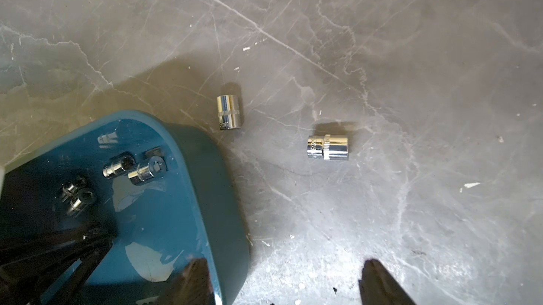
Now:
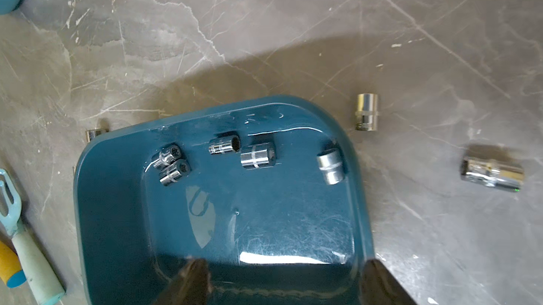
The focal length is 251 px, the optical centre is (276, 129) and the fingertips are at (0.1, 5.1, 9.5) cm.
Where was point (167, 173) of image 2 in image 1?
[72, 204]
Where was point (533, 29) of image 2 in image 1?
[343, 16]
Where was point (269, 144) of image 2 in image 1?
[154, 158]
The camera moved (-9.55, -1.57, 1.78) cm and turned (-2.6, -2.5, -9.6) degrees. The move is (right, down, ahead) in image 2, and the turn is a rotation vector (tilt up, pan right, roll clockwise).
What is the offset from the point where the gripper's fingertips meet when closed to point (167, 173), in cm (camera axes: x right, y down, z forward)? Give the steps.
Same point in image 1: (72, 204)
Lens distortion: small
Corrected for the turn = (72, 204) rotated by (2.6, 2.5, 9.6) degrees = (83, 157)
Parallax in x = 83 - 167 = -84 px
Pixels from centre = 83 - 276 = -193 px
Depth = (focal length * move right - pixels from centre * move ahead) / parallax = (251 * (-9.55) - (-193) * 1.78) / (-84) = (-2397.05 - (-343.54)) / (-84) = -2053.51 / (-84) = 24.4 cm
Right of the camera ~ -10.6 cm
Down from the camera ~ 4.0 cm
Offset = (right, down, depth) - fingertips = (-10.6, 4.0, 24.4) - (0.1, 5.1, 9.5) = (-10.7, -1.1, 14.9) cm
Is that point where the fingertips would close? no
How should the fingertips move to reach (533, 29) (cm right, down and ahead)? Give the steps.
Same point in image 1: (343, 16)
Lens distortion: small
Corrected for the turn = (343, 16) rotated by (2.6, 2.5, 9.6) degrees = (376, 15)
Parallax in x = 376 - 533 = -157 px
Pixels from centre = 376 - 276 = 100 px
Depth = (focal length * move right - pixels from centre * move ahead) / parallax = (251 * (-9.55) - 100 * 1.78) / (-157) = (-2397.05 - 178) / (-157) = -2575.05 / (-157) = 16.4 cm
Right of the camera ~ 16.8 cm
Down from the camera ~ -6.1 cm
Offset = (right, down, depth) - fingertips = (16.8, -6.1, 16.4) - (0.1, 5.1, 9.5) = (16.7, -11.2, 6.9) cm
Is that point where the fingertips would close? no
